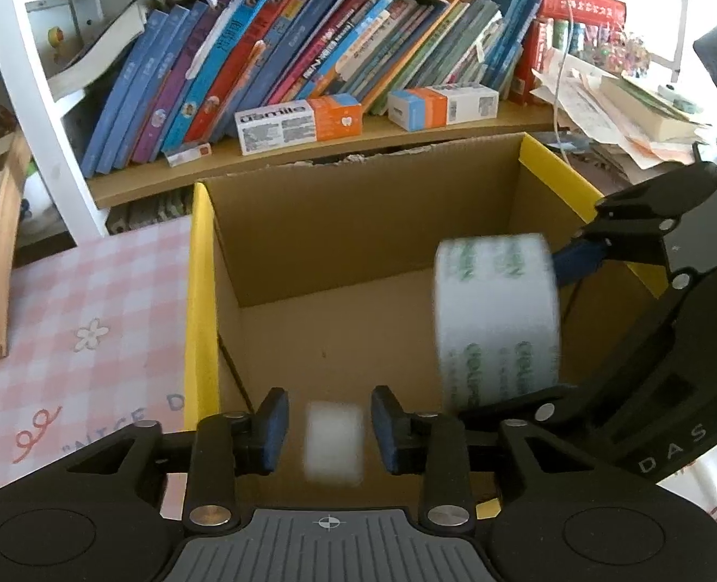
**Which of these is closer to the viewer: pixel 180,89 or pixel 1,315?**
pixel 1,315

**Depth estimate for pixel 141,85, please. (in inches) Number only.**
15.1

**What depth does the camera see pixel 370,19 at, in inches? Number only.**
16.2

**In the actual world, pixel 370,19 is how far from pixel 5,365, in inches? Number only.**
21.6

